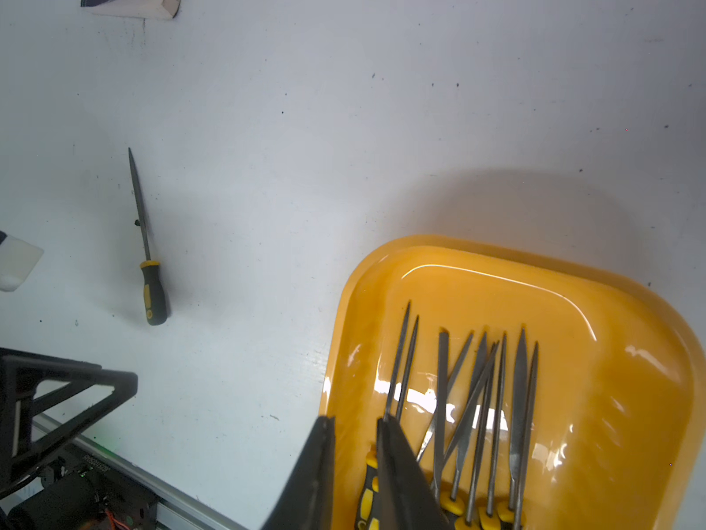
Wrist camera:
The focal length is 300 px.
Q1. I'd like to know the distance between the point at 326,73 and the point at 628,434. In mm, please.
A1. 289 mm.

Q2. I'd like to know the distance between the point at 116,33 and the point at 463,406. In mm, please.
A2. 459 mm.

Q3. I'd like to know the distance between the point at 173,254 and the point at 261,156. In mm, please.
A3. 133 mm.

